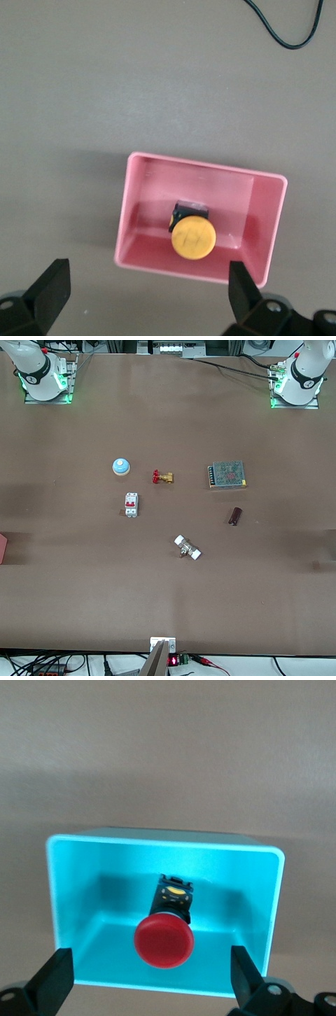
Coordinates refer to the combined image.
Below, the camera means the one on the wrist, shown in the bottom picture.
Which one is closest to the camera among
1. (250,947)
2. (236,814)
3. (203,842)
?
(203,842)

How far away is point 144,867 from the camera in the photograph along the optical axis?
0.798 feet

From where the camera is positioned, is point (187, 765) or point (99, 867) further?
point (99, 867)

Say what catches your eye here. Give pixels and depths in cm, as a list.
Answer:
- blue bin (273, 889): 16.6 cm

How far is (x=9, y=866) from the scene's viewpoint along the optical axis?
0.833 feet

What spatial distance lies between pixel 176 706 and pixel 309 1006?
0.679ft

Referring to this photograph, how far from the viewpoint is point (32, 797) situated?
0.775ft

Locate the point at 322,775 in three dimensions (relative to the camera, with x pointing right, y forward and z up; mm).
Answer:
(123, 213, 58)

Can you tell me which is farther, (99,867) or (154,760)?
(99,867)

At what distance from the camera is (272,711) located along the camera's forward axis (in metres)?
0.206

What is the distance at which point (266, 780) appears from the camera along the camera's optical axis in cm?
21.8

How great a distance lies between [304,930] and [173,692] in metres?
0.233

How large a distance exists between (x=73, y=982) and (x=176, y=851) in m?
0.128

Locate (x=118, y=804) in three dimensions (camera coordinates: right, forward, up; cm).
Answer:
(-4.2, 23.1, 3.7)

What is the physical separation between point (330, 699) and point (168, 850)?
0.169 m

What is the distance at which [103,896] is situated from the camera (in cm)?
25.4

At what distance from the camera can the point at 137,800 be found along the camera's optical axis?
23.0cm

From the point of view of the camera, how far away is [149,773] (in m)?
0.223
